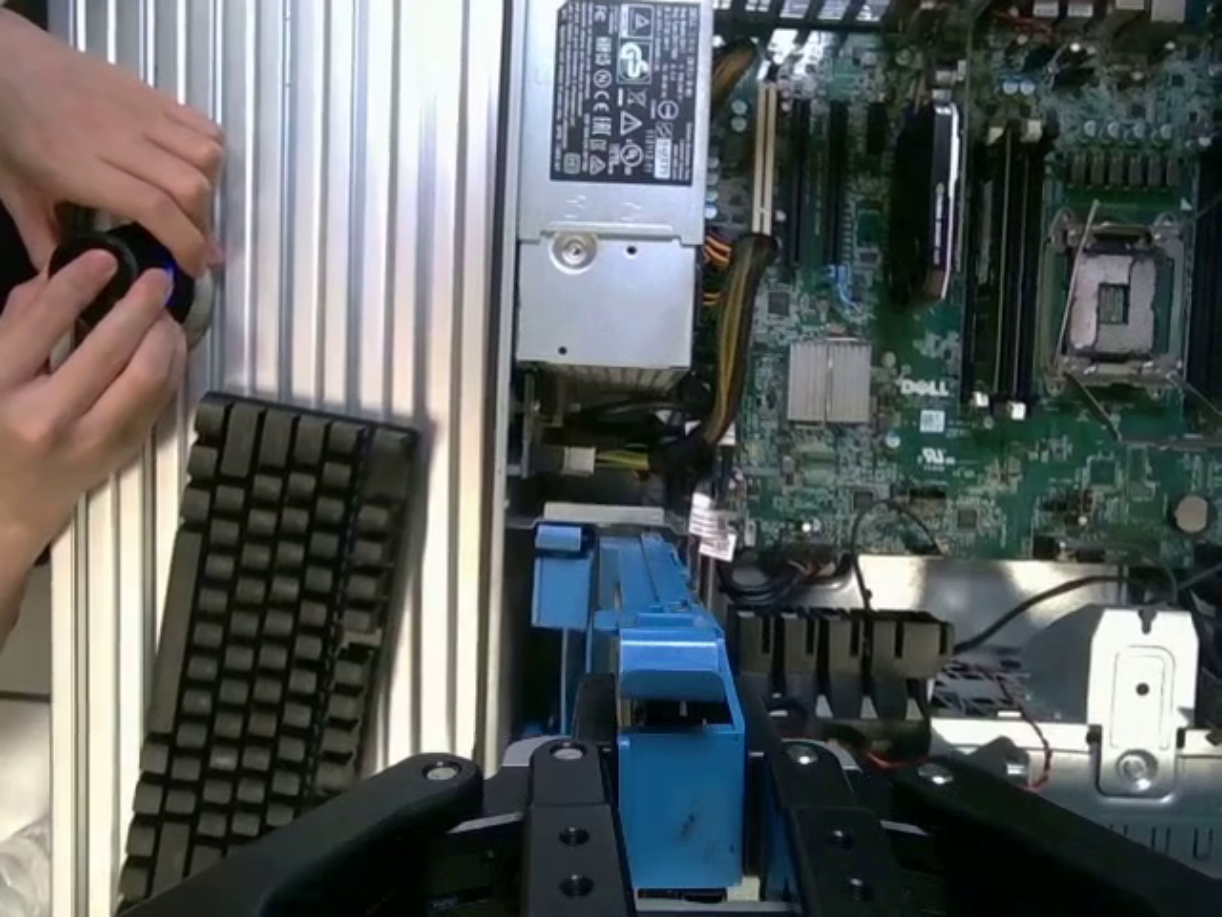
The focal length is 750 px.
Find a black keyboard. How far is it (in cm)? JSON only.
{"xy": [294, 501], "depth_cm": 41.2}
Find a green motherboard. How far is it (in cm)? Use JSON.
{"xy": [1075, 469], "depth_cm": 41.5}
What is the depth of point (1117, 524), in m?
0.416
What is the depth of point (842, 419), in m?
0.407
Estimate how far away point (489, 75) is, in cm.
43.1
